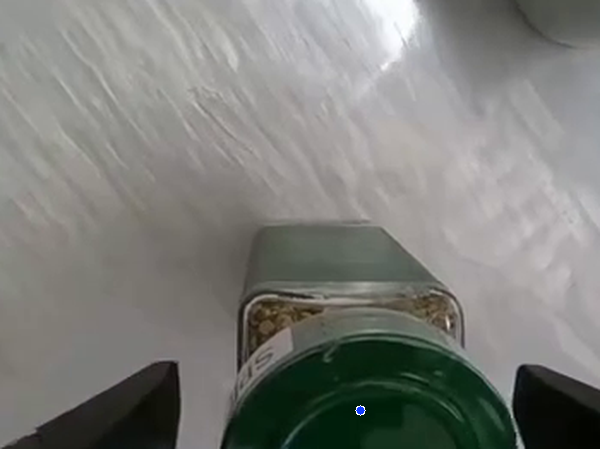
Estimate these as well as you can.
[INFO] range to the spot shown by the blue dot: 7.8 cm
